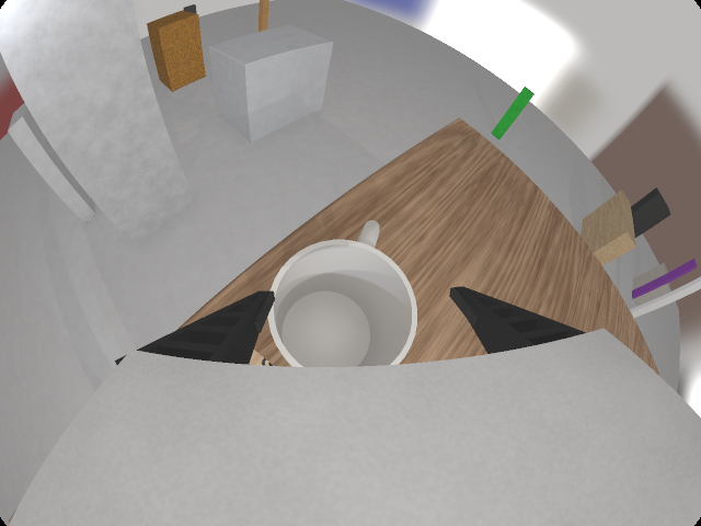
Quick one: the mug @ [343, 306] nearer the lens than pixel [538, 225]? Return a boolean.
True
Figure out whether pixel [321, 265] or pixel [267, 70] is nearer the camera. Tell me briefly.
Closer: pixel [321, 265]
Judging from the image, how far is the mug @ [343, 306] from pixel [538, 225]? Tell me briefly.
Approximately 30.0 centimeters.
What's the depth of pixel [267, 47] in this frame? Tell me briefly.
Around 103.2 centimeters.
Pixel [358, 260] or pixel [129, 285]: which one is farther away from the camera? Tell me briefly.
Pixel [129, 285] is deeper.
